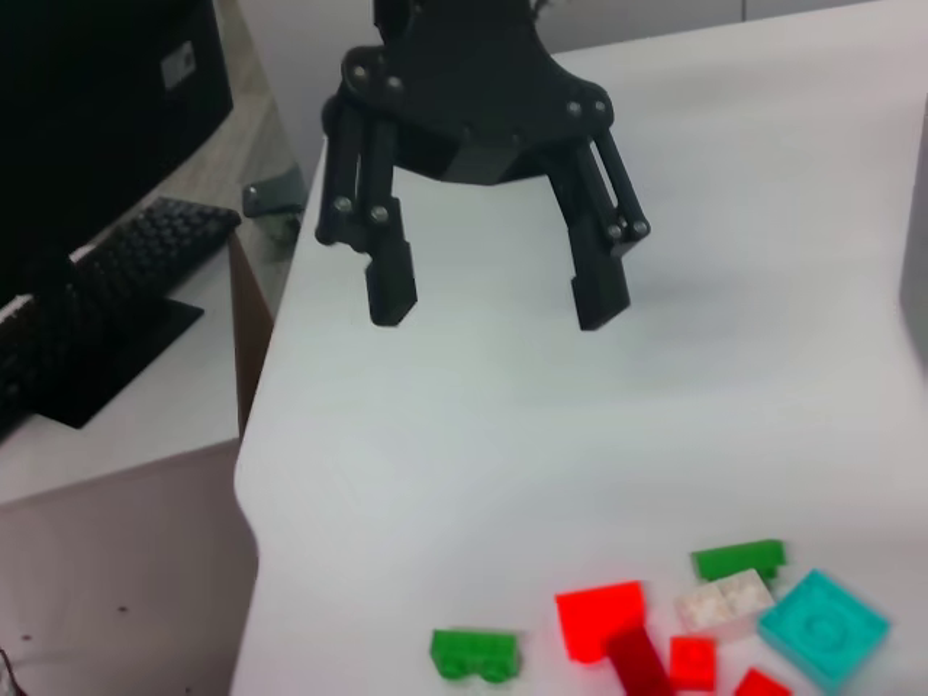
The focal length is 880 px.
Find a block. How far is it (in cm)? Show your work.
Location: (680, 644)
Opposite edges: (670, 664), (715, 664)
Apparent size = 715 − 670 = 45 px
Actual size ≈ 1.5 cm
Distance from the camera = focal length × actual size ÷ apparent size = 880 × 1.5 ÷ 45 = 29.3 cm
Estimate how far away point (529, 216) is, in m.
0.52
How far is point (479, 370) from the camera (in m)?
0.44
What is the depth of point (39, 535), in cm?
75.9
